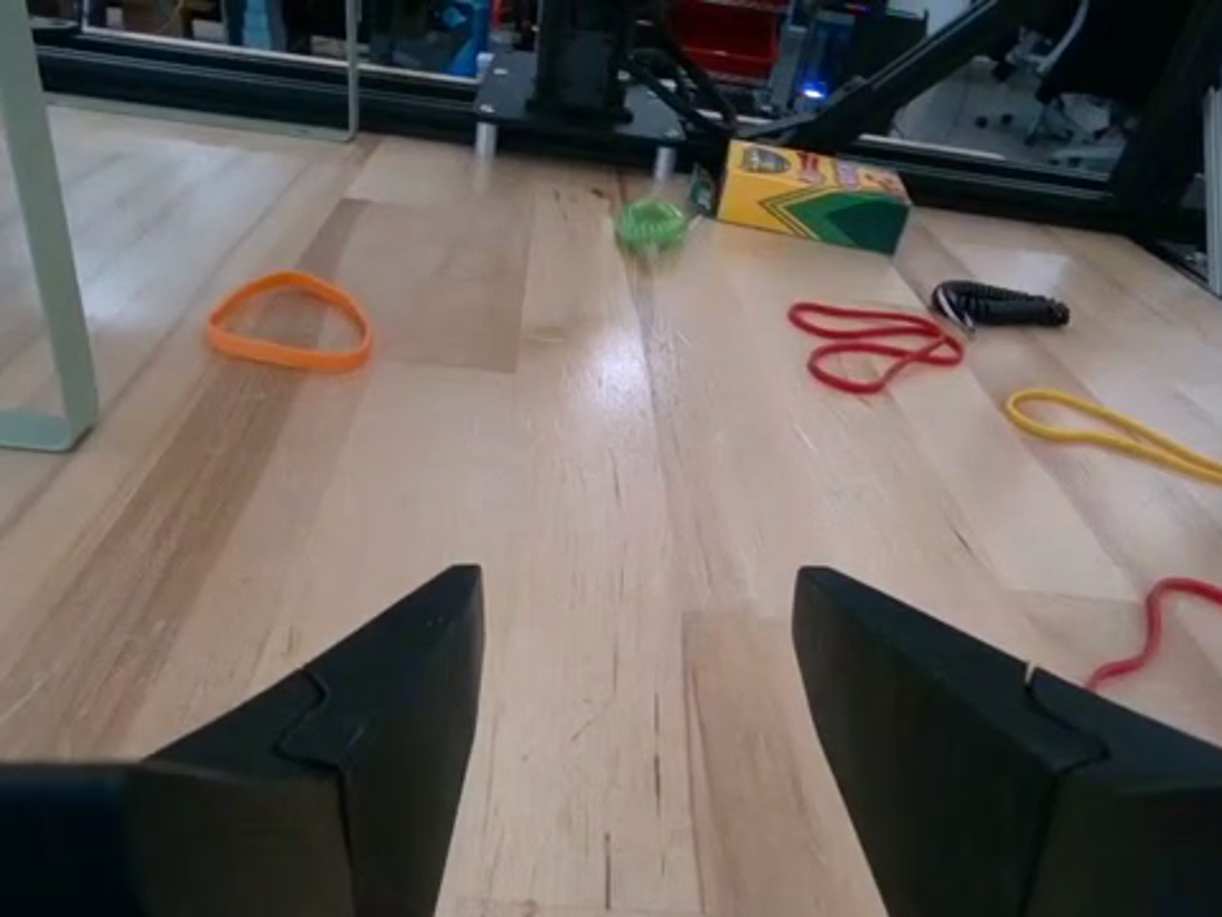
Question: In this picture, how far from the camera is the box?
Answer: 16.8 inches.

Question: how long the box is?
Answer: 3.8 inches.

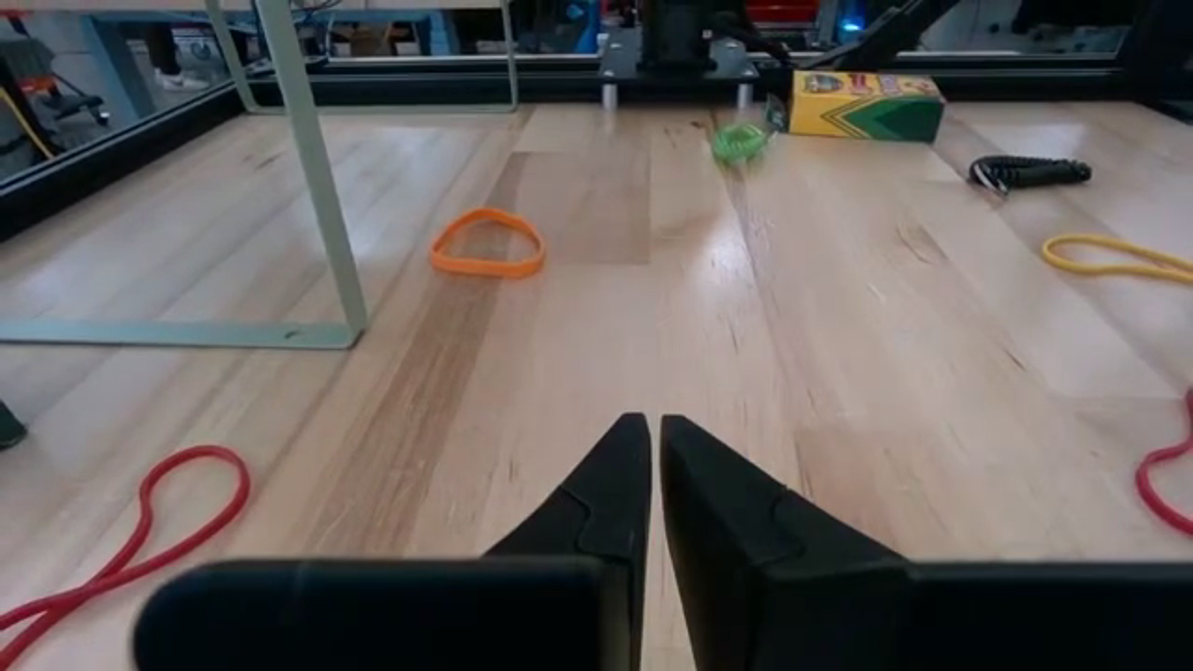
Question: In this picture, how far from the camera is the box?
Answer: 15.9 inches.

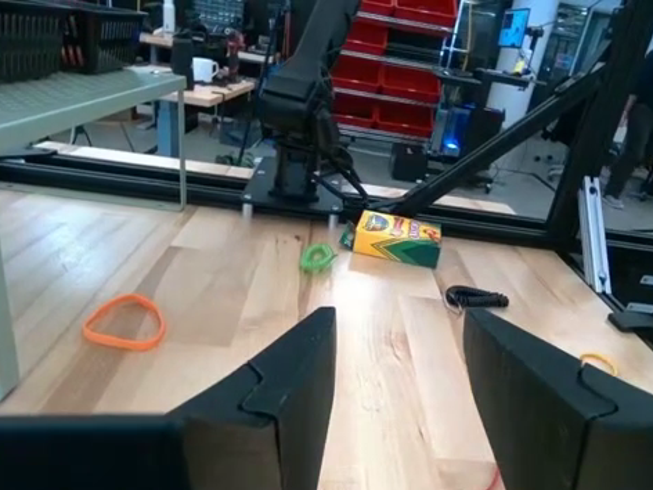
Question: In this picture, how far from the camera is the box at [400, 240]?
Answer: 19.6 inches.

